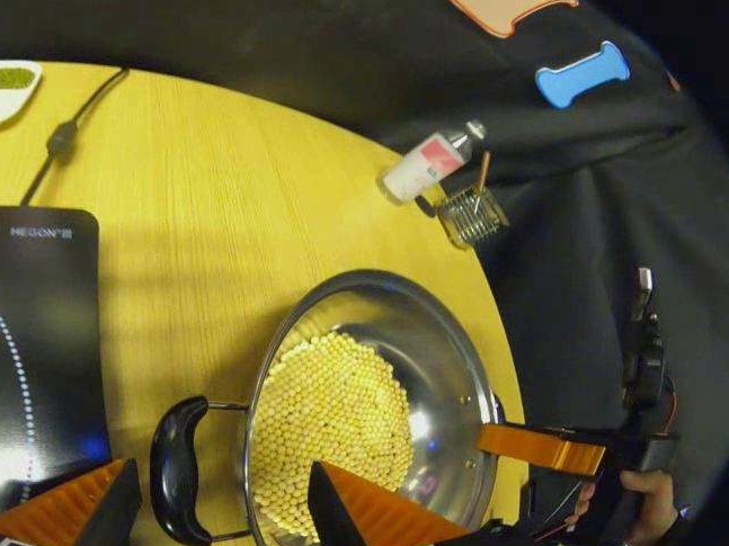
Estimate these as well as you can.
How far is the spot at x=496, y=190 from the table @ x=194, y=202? 0.750m
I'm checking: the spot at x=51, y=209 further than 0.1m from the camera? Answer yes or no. Yes
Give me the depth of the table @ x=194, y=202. 0.267m
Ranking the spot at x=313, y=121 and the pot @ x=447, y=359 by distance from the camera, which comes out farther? The spot at x=313, y=121
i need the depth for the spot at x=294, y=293 0.294m
